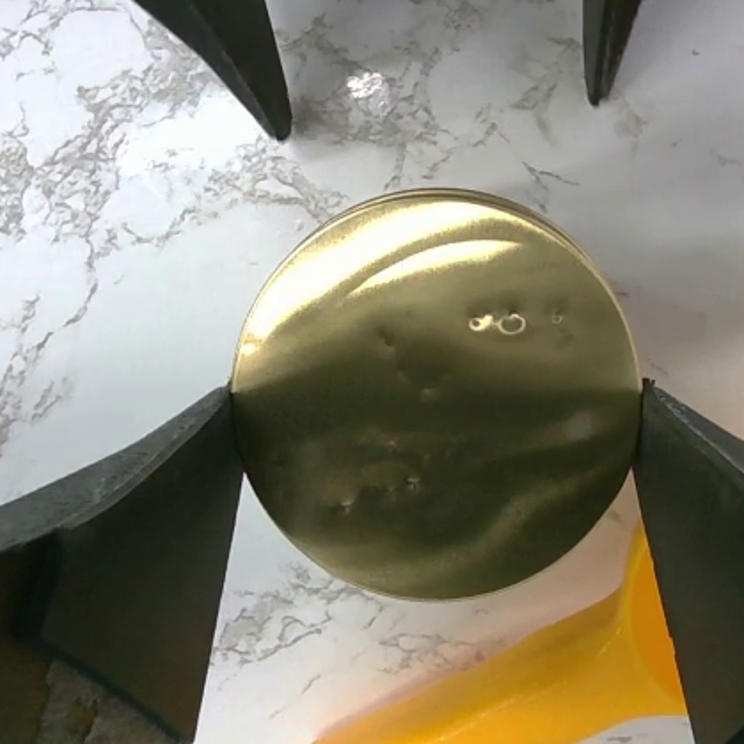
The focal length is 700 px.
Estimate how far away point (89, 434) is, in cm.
22.1
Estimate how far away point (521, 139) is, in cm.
20.5
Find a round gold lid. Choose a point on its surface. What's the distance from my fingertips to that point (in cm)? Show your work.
Where the fingertips would meet: pixel (440, 416), depth ~ 14.9 cm
Round gold lid: pixel (435, 379), depth ~ 13.4 cm
Ahead = object depth - fingertip depth = 13.4 - 14.9 = -1.5 cm
Right of the fingertips ~ -0.1 cm
Down from the fingertips ~ -0.9 cm
Total distance = sqrt(ahead**2 + right**2 + down**2) = sqrt((-1.5)**2 + (-0.1)**2 + (-0.9)**2) = 1.8 cm
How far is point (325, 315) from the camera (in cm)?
13.4
